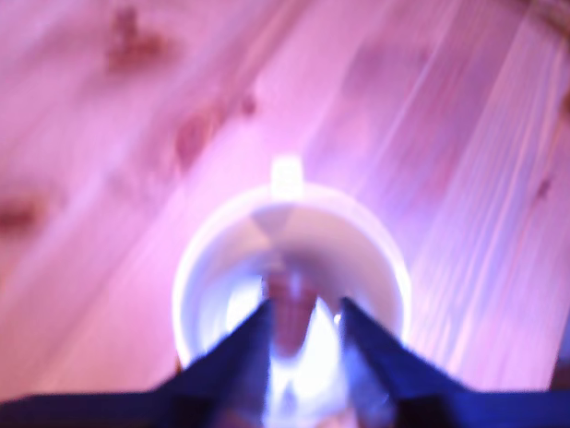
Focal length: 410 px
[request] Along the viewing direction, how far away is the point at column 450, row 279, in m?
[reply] 0.243 m
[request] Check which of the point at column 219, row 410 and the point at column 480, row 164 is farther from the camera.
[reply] The point at column 480, row 164
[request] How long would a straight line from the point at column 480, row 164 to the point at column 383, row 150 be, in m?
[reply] 0.065 m
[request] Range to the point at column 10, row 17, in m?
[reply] 0.308 m
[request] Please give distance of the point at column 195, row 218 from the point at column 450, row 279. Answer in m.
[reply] 0.156 m
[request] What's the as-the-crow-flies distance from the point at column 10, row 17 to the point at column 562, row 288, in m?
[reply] 0.415 m
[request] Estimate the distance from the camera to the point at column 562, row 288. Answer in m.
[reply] 0.244 m
